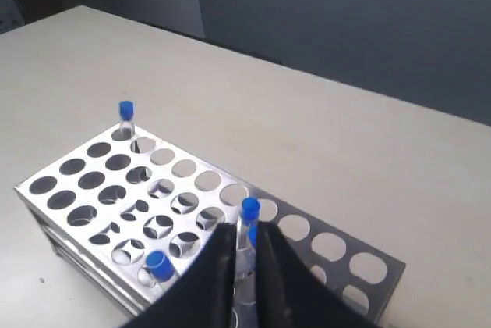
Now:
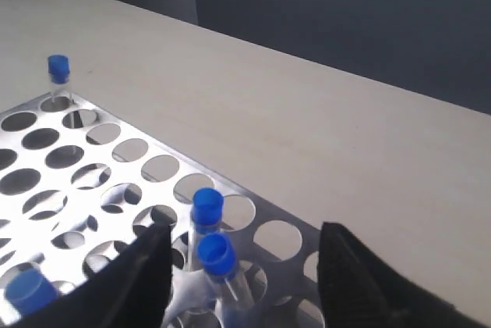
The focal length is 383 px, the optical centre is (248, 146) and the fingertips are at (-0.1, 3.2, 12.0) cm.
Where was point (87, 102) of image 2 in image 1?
[144, 131]
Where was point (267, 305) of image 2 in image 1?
[284, 262]
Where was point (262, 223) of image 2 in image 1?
[282, 217]
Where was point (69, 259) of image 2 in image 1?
[161, 245]
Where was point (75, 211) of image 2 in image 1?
[156, 214]
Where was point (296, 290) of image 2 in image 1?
[308, 259]
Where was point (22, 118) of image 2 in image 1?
[101, 146]
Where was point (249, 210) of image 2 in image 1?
[273, 208]
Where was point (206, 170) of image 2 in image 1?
[240, 181]
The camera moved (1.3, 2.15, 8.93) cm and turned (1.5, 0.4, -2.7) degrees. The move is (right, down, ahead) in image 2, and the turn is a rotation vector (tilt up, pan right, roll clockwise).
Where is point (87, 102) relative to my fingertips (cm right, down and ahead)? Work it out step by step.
Same point in image 1: (144, 131)
Lens distortion: small
Corrected for the turn = (144, 131) rotated by (-1.5, -0.4, 2.7) degrees = (142, 136)
Disparity in x = 142 − 87 = 55 px
Pixels from centre = 142 − 248 = -106 px
Depth = (focal length × move right − pixels from centre × move ahead) / disparity = (383 × 1.3 − (-106) × 8.93) / 55 = (497.9 − (-946.58)) / 55 = 1444.48 / 55 = 26.3 cm
Right of the camera = (x − centre x) × depth / focal length = (87 − 248) × 26.3 / 383 = -11.1 cm
Down from the camera = (y − centre y) × depth / focal length = (102 − 146) × 26.3 / 383 = -3.0 cm
Offset = (right, down, depth) − fingertips = (-11.1, -3.0, 26.3) − (-0.1, 3.2, 12.0) = (-11.0, -6.2, 14.3) cm
Between the fingers? no
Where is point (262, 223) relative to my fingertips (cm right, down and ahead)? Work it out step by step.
Same point in image 1: (282, 217)
Lens distortion: small
Corrected for the turn = (282, 217) rotated by (-1.5, -0.4, 2.7) degrees = (276, 229)
Disparity in x = 276 − 262 = 14 px
Pixels from centre = 276 − 248 = 28 px
Depth = (focal length × move right − pixels from centre × move ahead) / disparity = (383 × 1.3 − 28 × 8.93) / 14 = (497.9 − 250.04) / 14 = 247.86 / 14 = 17.7 cm
Right of the camera = (x − centre x) × depth / focal length = (262 − 248) × 17.7 / 383 = 0.6 cm
Down from the camera = (y − centre y) × depth / focal length = (223 − 146) × 17.7 / 383 = 3.6 cm
Offset = (right, down, depth) − fingertips = (0.6, 3.6, 17.7) − (-0.1, 3.2, 12.0) = (0.7, 0.4, 5.7) cm
Between the fingers? no
